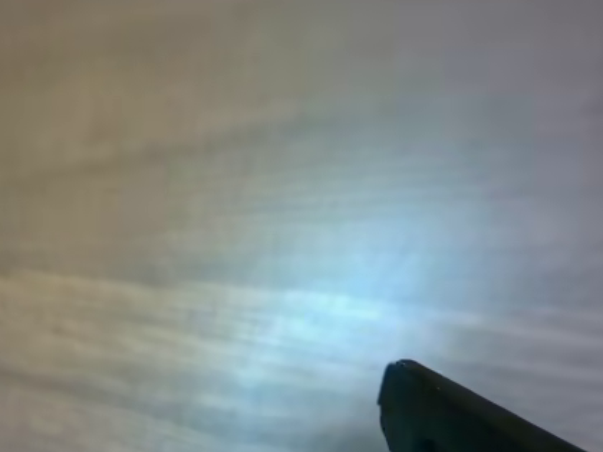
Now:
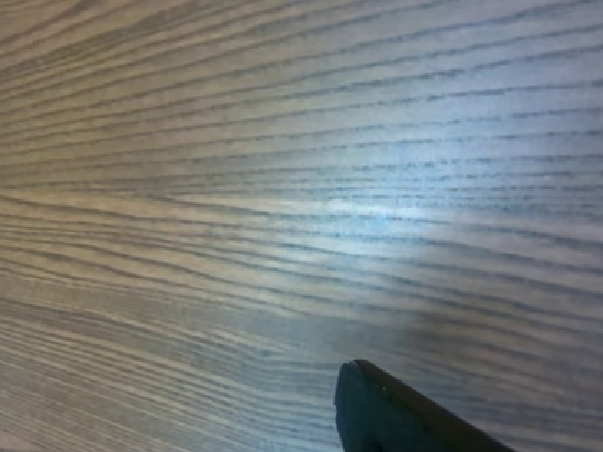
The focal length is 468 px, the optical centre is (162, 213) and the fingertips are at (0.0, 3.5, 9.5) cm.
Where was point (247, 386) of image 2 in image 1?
[222, 440]
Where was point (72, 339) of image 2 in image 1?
[65, 404]
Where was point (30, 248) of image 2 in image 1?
[33, 323]
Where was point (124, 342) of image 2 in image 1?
[112, 404]
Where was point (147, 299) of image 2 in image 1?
[136, 368]
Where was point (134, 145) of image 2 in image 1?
[132, 241]
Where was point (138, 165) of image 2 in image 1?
[135, 257]
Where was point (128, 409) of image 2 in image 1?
out of view
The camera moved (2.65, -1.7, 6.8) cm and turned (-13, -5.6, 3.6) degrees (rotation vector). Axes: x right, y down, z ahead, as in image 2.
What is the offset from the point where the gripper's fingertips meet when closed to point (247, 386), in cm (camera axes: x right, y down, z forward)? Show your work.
In image 1: (222, 440)
Lens distortion: small
Corrected for the turn = (222, 440) rotated by (13, 5.6, -3.6) degrees = (273, 318)
Parallax in y = 318 − 386 = -68 px
Pixels from centre = 318 − 213 = 105 px
Depth = (focal length × move down − pixels from centre × move ahead) / parallax = (468 × (-1.7) − 105 × 6.8) / (-68) = (-795.6 − 714) / (-68) = -1509.6 / (-68) = 22.2 cm
Right of the camera = (x − centre x) × depth / focal length = (247 − 162) × 22.2 / 468 = 4.0 cm
Down from the camera = (y − centre y) × depth / focal length = (386 − 213) × 22.2 / 468 = 8.2 cm
From the fingertips = (right, down, depth) − fingertips = (4.0, 8.2, 22.2) − (0.0, 3.5, 9.5) = (4.0, 4.7, 12.7) cm
Is that point where the fingertips would close? no
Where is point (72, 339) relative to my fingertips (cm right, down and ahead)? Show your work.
In image 1: (65, 404)
Lens distortion: small
Corrected for the turn = (65, 404) rotated by (13, 5.6, -3.6) degrees = (125, 291)
Parallax in x = 125 − 72 = 53 px
Pixels from centre = 125 − 162 = -37 px
Depth = (focal length × move right − pixels from centre × move ahead) / parallax = (468 × 2.65 − (-37) × 6.8) / 53 = (1240.2 − (-251.6)) / 53 = 1491.8 / 53 = 28.1 cm
Right of the camera = (x − centre x) × depth / focal length = (72 − 162) × 28.1 / 468 = -5.4 cm
Down from the camera = (y − centre y) × depth / focal length = (339 − 213) × 28.1 / 468 = 7.6 cm
From the fingertips = (right, down, depth) − fingertips = (-5.4, 7.6, 28.1) − (0.0, 3.5, 9.5) = (-5.4, 4.1, 18.6) cm
Is that point where the fingertips would close? no
